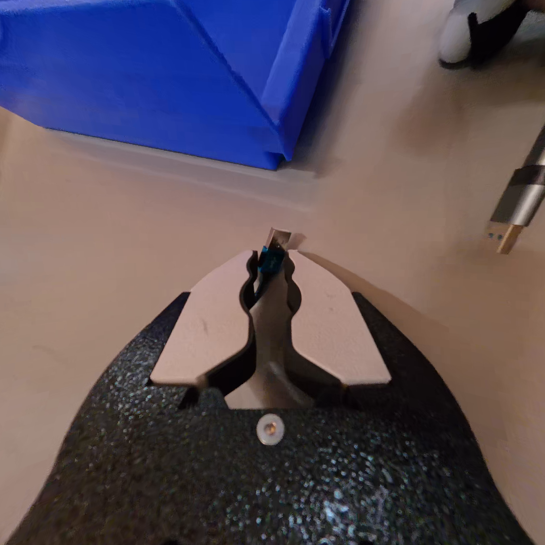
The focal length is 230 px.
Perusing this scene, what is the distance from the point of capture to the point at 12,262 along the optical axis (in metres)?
0.22

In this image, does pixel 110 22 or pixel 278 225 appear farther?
pixel 278 225

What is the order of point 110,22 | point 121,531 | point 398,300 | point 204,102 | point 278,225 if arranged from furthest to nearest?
point 278,225
point 398,300
point 204,102
point 110,22
point 121,531

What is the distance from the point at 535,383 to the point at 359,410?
0.11 meters

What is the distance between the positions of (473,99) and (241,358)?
0.18m

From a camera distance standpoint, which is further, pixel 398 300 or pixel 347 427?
pixel 398 300

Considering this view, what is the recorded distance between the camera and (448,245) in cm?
12.3

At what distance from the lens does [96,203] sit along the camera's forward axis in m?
0.20

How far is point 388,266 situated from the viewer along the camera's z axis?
0.427 ft

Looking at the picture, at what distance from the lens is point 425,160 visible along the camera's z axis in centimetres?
13.2

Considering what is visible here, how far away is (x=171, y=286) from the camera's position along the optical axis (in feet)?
0.55

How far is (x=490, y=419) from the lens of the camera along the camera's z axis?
10.9 centimetres

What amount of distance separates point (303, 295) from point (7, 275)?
29.2cm

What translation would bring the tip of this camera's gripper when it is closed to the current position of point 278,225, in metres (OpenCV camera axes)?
(0.004, -0.021, 0.008)

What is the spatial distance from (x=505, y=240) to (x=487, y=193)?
0.04 meters

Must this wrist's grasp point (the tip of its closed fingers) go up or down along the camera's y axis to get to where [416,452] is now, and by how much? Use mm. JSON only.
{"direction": "down", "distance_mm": 47}

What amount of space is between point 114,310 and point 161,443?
16.5 cm

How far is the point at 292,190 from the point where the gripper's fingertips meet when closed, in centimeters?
4.7

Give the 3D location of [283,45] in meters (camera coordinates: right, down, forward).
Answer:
(0.005, -0.107, 0.107)

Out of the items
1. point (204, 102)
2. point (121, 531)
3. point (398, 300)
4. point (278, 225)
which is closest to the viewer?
point (121, 531)

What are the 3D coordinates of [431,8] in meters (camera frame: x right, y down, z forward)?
(0.098, -0.163, 0.141)

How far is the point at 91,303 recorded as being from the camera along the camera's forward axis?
7.28 inches

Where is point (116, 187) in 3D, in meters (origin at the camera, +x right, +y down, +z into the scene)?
(-0.132, -0.072, 0.194)

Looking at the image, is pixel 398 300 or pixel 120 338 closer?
pixel 398 300

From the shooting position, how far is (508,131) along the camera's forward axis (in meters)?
0.12

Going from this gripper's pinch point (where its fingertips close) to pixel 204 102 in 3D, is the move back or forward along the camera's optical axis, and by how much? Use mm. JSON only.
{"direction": "back", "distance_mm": 45}

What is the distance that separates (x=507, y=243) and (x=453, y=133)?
75mm
